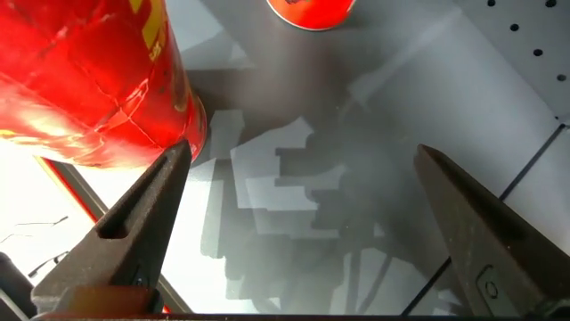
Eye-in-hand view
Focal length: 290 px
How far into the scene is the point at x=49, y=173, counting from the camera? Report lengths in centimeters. Estimated at 16.9 centimeters.
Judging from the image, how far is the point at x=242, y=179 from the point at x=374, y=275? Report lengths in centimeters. It's about 10.4 centimeters.
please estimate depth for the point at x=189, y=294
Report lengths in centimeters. I'd estimate 16.9 centimeters.
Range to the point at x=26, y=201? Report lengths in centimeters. The camera is 16.9 centimeters from the point at x=26, y=201.
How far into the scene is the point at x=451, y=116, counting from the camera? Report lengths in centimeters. That's 21.9 centimeters.
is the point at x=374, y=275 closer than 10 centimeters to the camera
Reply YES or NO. NO
